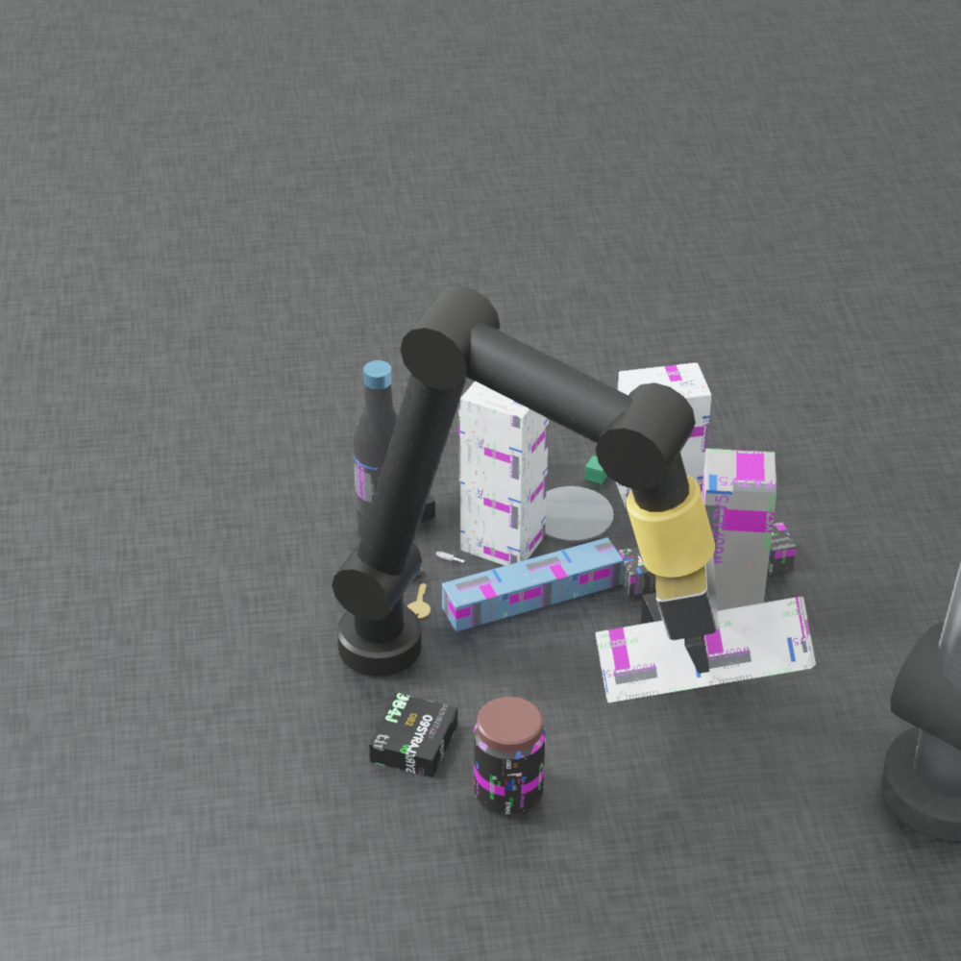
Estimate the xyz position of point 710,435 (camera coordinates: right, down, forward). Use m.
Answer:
(0.280, -0.054, 2.679)

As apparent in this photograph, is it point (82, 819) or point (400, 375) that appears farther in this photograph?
point (400, 375)

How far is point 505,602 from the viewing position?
95.10 inches

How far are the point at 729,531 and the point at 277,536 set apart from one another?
0.542m

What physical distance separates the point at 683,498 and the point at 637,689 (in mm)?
223

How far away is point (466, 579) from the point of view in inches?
95.40

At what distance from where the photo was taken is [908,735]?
225.0 cm

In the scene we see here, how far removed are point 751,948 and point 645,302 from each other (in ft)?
3.461

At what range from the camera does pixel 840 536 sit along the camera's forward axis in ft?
8.326

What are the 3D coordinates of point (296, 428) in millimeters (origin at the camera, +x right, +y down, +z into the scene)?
(-225, -64, 2687)

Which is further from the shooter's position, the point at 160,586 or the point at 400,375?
the point at 400,375

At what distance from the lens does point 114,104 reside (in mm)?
3276

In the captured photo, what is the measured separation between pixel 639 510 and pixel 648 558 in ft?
0.182

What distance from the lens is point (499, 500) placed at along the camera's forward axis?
2439mm

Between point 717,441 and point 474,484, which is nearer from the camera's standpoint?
point 474,484

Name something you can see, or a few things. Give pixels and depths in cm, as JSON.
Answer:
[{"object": "coaster", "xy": [577, 514], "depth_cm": 256.0}, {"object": "cube", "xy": [595, 471], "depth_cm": 259.8}]

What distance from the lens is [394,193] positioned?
3091 millimetres

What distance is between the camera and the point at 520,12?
3.497m
